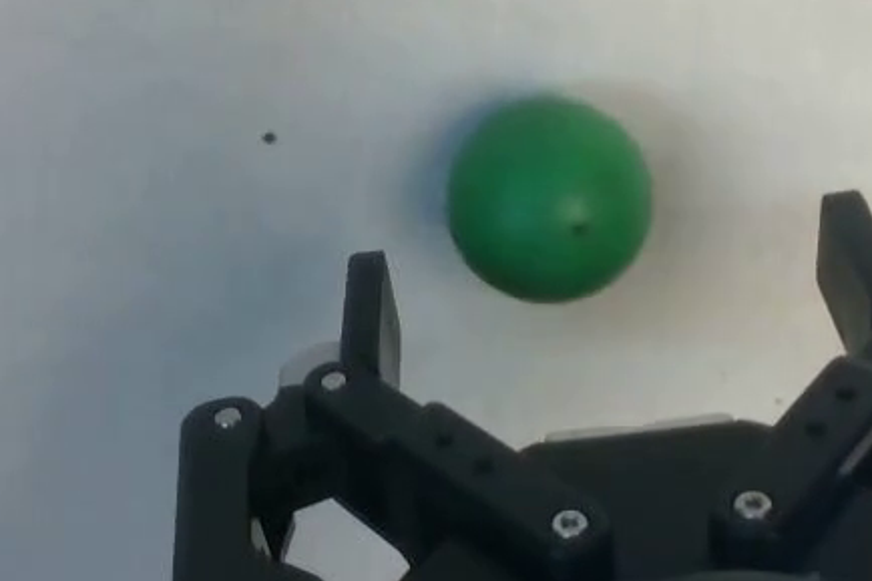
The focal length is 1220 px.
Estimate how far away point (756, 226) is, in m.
0.29
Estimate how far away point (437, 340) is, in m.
0.31
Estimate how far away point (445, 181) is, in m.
0.28
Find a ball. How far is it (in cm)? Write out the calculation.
Pixel: (549, 200)
Edge pixels: (548, 95), (548, 302)
Apparent size = 302 - 95 = 207 px
Physical size ~ 4.2 cm
Distance from the camera = focal length * physical size / apparent size = 1220 * 4.2 / 207 = 24.8 cm
